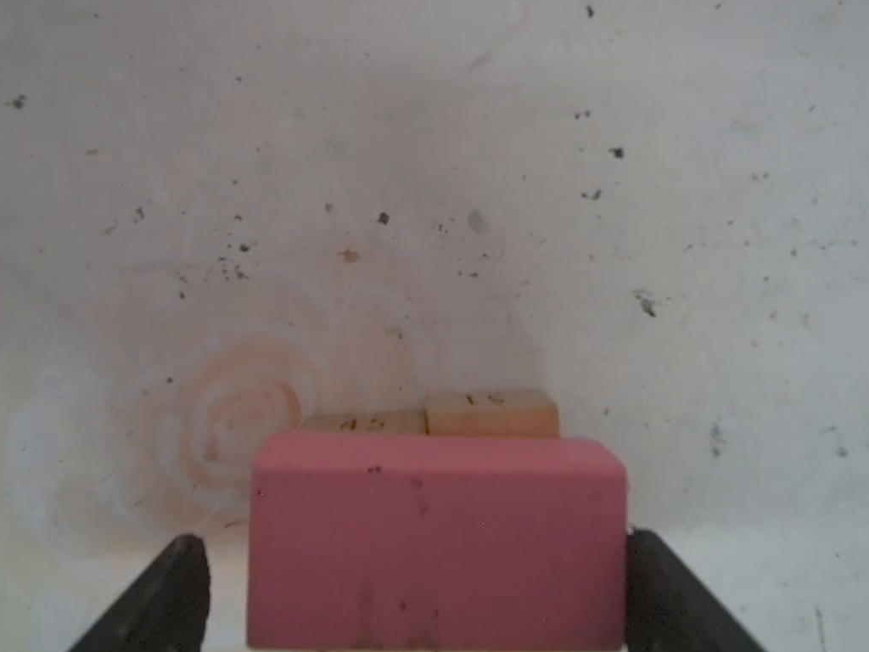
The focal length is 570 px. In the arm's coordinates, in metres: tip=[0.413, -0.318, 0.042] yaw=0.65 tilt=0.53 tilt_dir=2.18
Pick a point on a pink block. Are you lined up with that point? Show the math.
Pink block: at (439, 548)
Going straight down, the gripper lands at: (413, 575)
Error right in the image ≈ 0.004 m
Error up in the image ≈ 0.006 m
Image right, in the arm's axes = (cos(yaw), sin(yaw)) = (cos(0.65), sin(0.65)) = (0.796, 0.605)
Image up, in the arm's axes = (-sin(yaw), cos(yaw)) = (-0.605, 0.796)
Move = error right · image right + error up · image up = 0.004 · (0.796, 0.605) + 0.006 · (-0.605, 0.796) = (0.000, 0.007) m
Goal = tip + move = (0.413, -0.318) + (0.000, 0.007) = (0.413, -0.311) m
Distance to move = √(0.000² + 0.007²) = 0.007 m
Lined up (within 0.02 m)? 0.007 < 0.02, so yes
